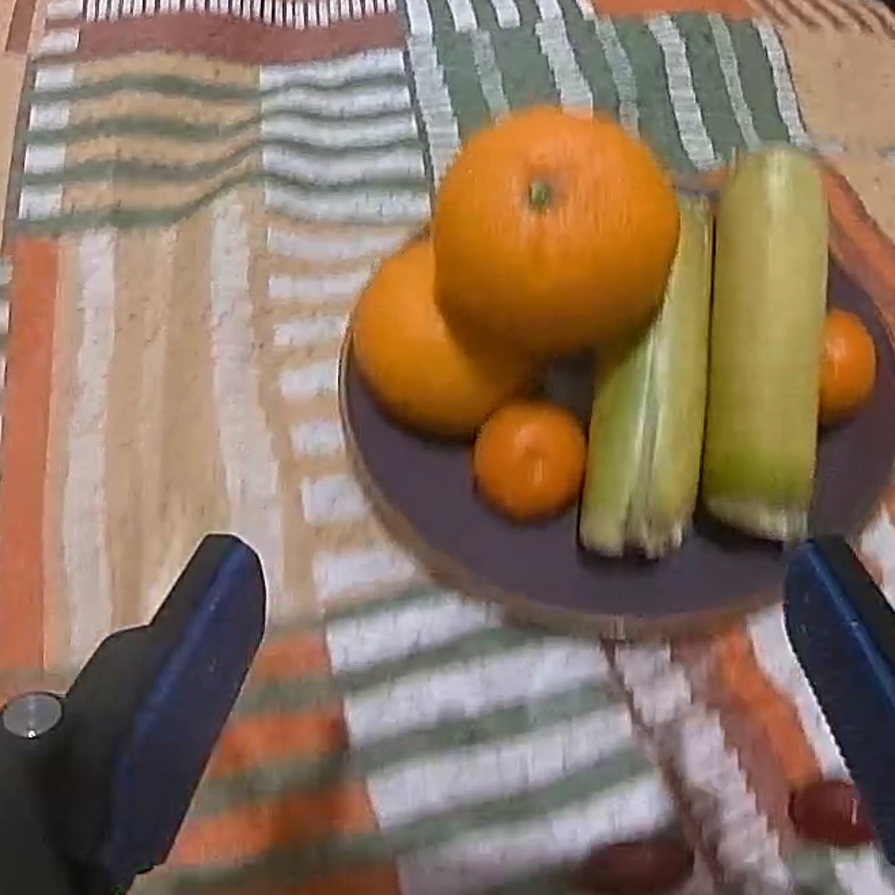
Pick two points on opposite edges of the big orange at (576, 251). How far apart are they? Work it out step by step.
Physical size ≈ 6.8 cm
Endpoints: (447, 170), (661, 304)
Apparent size = sqrt((661 - 447)^2 + (304 - 170)^2) = 252 px
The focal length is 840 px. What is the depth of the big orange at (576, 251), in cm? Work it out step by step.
Depth = focal length * physical size / apparent size = 840 * 6.8 / 252 = 22.7 cm
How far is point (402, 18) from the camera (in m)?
0.424
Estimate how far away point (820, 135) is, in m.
0.451
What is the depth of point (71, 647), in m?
0.215
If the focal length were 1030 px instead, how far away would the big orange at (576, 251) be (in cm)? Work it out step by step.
Depth = focal length * physical size / apparent size = 1030 * 6.8 / 252 = 27.8 cm
